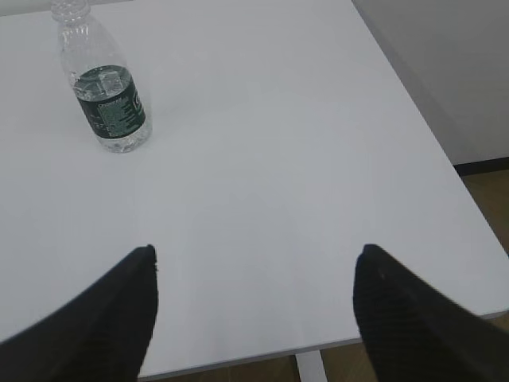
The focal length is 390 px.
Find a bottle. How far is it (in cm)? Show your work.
Position in the image: (94, 67)
Edge pixels: (70, 85), (124, 59)
Apparent size = sqrt((124 - 70)**2 + (85 - 59)**2) = 60 px
Physical size ~ 5.6 cm
Depth = focal length * physical size / apparent size = 390 * 5.6 / 60 = 36.4 cm
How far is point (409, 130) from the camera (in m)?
0.449
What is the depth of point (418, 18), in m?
0.793
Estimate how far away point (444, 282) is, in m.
0.337
